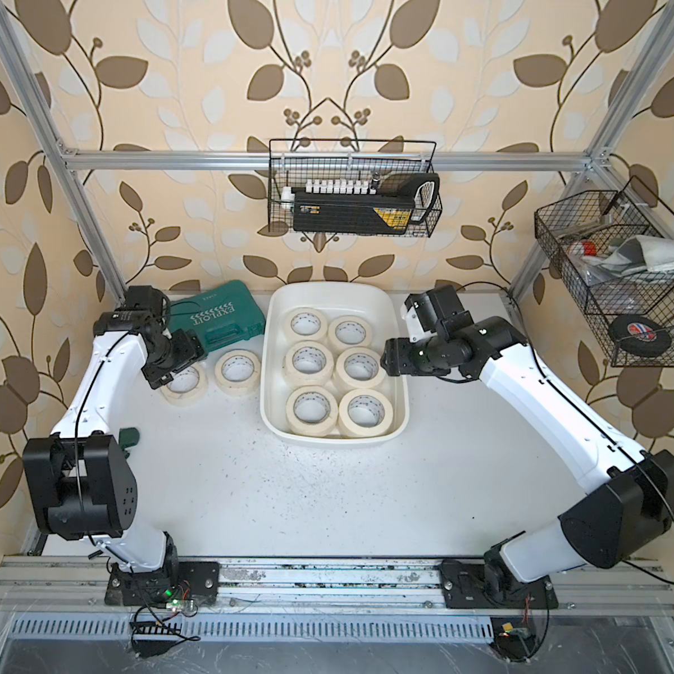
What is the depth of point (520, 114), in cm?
87.8
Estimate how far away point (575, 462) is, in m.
0.460
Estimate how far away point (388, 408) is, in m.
0.908
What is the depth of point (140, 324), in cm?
59.9
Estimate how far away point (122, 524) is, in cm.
46.8
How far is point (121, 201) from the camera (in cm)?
103.6
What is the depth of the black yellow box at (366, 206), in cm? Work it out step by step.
Edges: (366, 178), (366, 234)
True span ≈ 11.7 cm
Span in pixels = 234 - 178 = 56 px
Focal length ≈ 410 px
Depth = focal length · true span / span in pixels = 410 · 11.7 / 56 = 85.7 cm
